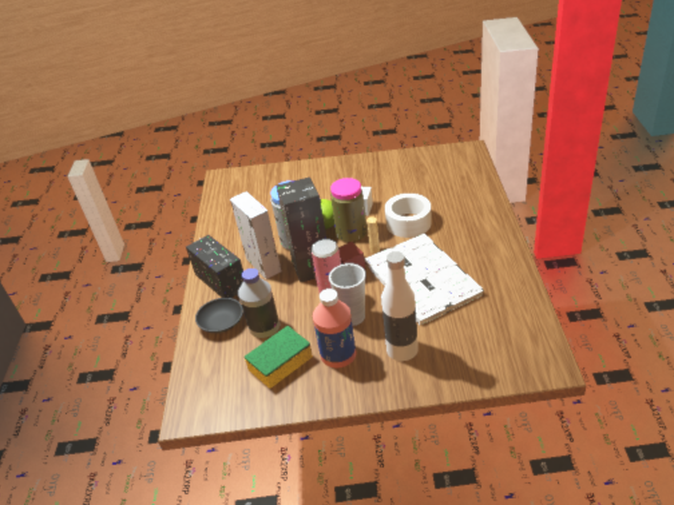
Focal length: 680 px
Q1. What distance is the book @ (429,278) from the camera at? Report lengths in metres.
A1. 1.39 meters

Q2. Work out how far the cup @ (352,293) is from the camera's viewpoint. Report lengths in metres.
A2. 1.27 meters

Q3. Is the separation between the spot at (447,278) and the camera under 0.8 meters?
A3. no

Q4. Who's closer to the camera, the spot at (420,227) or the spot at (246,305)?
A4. the spot at (246,305)

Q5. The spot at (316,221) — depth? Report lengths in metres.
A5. 1.37 meters

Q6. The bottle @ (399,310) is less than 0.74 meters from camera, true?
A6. no

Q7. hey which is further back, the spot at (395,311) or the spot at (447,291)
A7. the spot at (447,291)

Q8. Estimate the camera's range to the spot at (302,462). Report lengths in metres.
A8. 2.19 meters

